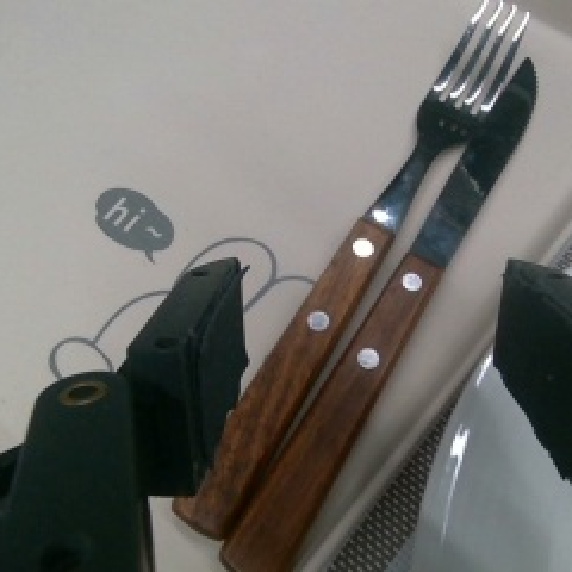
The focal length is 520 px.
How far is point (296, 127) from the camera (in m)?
0.187
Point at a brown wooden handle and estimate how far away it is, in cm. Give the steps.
Position in the image: (284, 380)
Edges: (194, 528), (382, 229)
Size in pixels = sqrt((382 - 194)**2 + (528 - 229)**2) = 353 px
True size ~ 9.5 cm
Distance from the camera = focal length * true size / size in pixels = 520 * 9.5 / 353 = 14.0 cm
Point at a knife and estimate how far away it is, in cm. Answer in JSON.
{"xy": [263, 544], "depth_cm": 12.0}
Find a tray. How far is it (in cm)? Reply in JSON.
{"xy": [220, 108], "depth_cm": 19.1}
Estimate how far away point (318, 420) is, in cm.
13.3
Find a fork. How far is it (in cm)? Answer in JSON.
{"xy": [463, 94], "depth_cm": 19.1}
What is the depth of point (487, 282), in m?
0.159
